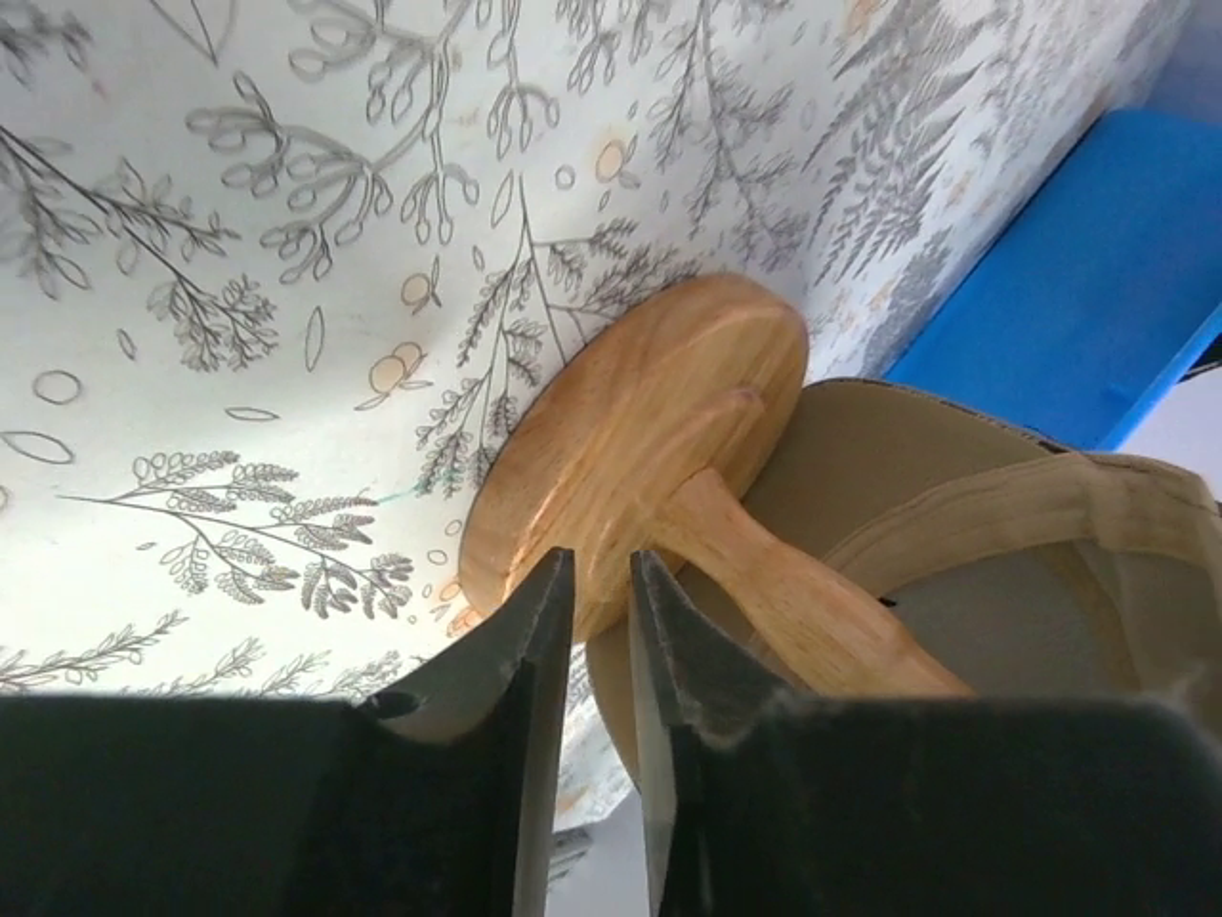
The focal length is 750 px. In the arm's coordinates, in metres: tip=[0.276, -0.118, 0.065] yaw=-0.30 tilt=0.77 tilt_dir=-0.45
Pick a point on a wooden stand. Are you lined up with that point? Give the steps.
Wooden stand: pixel (638, 453)
Where the gripper would land if lowered straight down: (423, 395)
Offset right in the picture ≈ 0.049 m
Offset up in the picture ≈ -0.046 m
Picture right, in the arm's axes = (cos(yaw), sin(yaw)) = (cos(-0.30), sin(-0.30)) = (0.955, -0.296)
Picture up, in the arm's axes = (-sin(yaw), cos(yaw)) = (0.296, 0.955)
Move = offset right · picture right + offset up · picture up = 0.049 · (0.955, -0.296) + (-0.046) · (0.296, 0.955) = (0.033, -0.058) m
Target = tip + move = (0.276, -0.118) + (0.033, -0.058) = (0.309, -0.176) m
Length of the move = √(0.033² + (-0.058)²) = 0.067 m
Lined up (within 0.02 m)? 0.067 ≥ 0.02, so no
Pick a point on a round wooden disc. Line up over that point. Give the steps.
Round wooden disc: pixel (690, 386)
Where the gripper would land if lowered straight down: (423, 395)
Offset right in the picture ≈ 0.071 m
Offset up in the picture ≈ -0.036 m
Picture right, in the arm's axes = (cos(yaw), sin(yaw)) = (cos(-0.30), sin(-0.30)) = (0.955, -0.296)
Picture up, in the arm's axes = (-sin(yaw), cos(yaw)) = (0.296, 0.955)
Move = offset right · picture right + offset up · picture up = 0.071 · (0.955, -0.296) + (-0.036) · (0.296, 0.955) = (0.057, -0.055) m
Target = tip + move = (0.276, -0.118) + (0.057, -0.055) = (0.333, -0.173) m
Length of the move = √(0.057² + (-0.055)²) = 0.079 m
Already lined up (within 0.02 m)? 0.079 ≥ 0.02, so no
